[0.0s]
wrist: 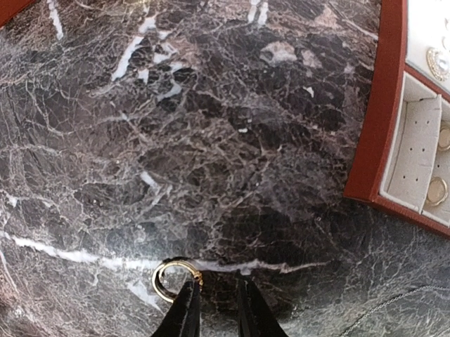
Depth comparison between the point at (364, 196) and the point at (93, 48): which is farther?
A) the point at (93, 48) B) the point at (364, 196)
A)
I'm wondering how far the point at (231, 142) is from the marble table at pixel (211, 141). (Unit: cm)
0.9 cm
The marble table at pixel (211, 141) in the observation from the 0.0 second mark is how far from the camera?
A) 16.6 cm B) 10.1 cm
B)
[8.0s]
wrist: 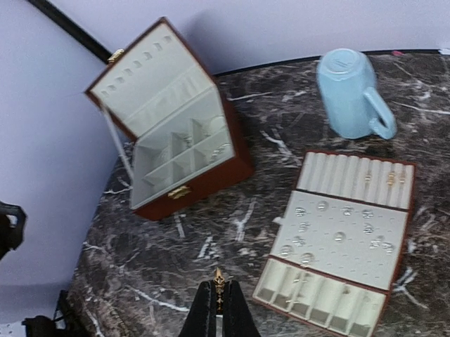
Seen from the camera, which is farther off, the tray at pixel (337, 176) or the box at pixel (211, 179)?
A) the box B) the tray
A)
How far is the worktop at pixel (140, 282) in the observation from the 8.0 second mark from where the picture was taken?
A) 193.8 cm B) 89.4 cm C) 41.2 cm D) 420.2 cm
C)
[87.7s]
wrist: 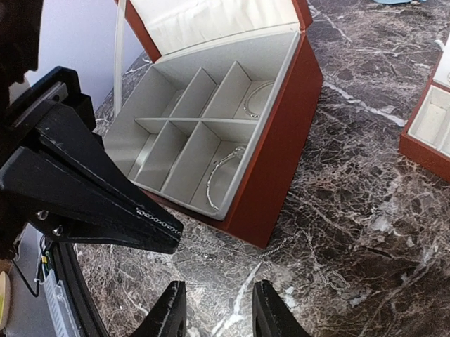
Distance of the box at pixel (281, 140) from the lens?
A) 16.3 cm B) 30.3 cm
A)
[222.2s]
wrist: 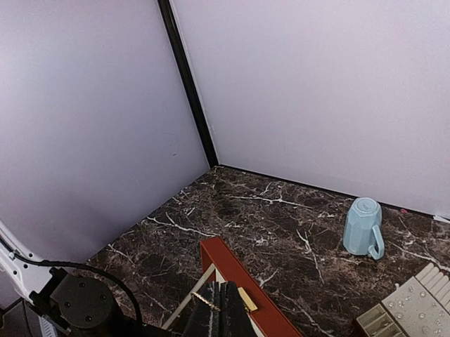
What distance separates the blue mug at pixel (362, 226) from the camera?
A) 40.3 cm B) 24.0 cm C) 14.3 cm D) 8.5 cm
A)
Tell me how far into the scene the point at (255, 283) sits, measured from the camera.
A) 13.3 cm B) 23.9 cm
B)
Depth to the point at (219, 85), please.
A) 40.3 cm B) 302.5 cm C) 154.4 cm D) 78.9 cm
D)
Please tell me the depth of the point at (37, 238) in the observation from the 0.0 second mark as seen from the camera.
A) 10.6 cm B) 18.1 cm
A)
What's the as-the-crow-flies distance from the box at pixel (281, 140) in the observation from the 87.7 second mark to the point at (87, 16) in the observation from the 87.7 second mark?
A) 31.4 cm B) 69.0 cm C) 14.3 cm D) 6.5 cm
B)
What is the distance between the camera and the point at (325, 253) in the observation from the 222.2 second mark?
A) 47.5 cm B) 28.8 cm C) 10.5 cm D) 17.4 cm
A)
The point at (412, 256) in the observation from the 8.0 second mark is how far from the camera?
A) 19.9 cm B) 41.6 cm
A)
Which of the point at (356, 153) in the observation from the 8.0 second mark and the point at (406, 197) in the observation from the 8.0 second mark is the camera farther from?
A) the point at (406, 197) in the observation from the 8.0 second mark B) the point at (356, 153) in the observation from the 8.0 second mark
B)
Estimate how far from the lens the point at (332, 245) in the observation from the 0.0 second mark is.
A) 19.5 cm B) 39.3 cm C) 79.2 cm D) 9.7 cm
D)
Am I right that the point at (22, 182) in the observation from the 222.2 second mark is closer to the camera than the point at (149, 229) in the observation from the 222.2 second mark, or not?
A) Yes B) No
A)
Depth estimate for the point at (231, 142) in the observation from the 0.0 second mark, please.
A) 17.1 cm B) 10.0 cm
B)
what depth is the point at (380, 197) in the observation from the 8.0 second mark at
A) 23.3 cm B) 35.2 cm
A)
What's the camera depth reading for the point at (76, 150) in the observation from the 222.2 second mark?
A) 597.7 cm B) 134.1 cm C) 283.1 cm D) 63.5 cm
D)
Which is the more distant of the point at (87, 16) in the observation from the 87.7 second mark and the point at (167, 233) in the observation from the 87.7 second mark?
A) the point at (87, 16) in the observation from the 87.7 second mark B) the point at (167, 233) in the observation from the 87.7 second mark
A)
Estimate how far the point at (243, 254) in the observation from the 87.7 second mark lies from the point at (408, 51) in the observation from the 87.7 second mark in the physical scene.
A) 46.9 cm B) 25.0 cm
B)
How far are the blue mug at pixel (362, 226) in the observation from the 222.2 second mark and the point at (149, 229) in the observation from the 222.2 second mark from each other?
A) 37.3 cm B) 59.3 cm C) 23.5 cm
B)
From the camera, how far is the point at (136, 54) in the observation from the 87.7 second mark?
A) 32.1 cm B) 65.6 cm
B)
